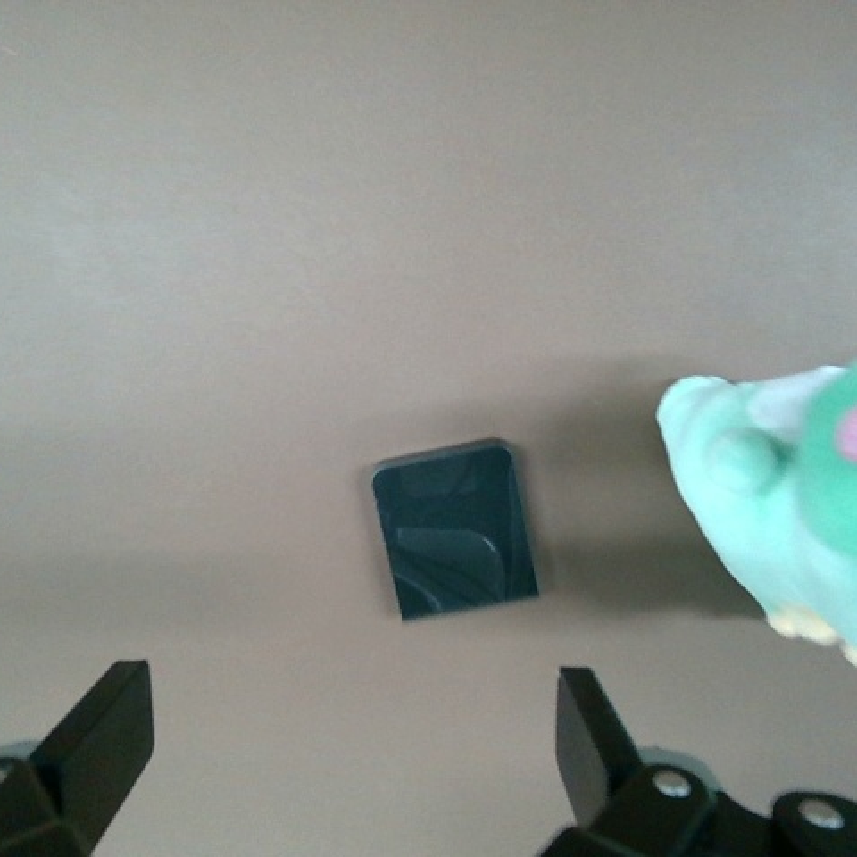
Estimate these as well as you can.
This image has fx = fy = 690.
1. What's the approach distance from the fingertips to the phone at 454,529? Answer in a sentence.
To be level with the phone at 454,529, the gripper must still advance 7.5 in.
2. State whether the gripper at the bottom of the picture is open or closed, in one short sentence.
The gripper is open.
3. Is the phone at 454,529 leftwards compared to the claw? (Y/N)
N
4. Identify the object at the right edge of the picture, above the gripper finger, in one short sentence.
It is a mint-green soft toy, only partly in view.
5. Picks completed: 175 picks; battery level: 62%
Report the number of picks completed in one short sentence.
175 picks have been completed.
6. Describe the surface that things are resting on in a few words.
A plain, smooth greyish-beige surface.
